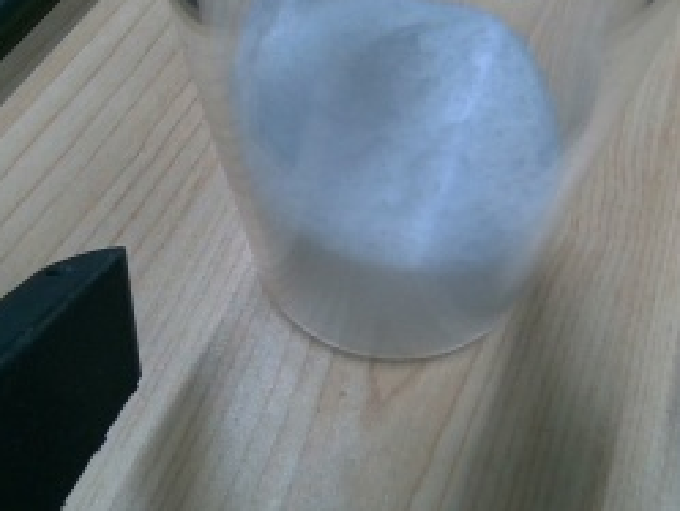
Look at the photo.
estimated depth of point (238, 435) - 0.08 meters.
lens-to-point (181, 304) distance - 0.09 meters.
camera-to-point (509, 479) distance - 0.08 meters.
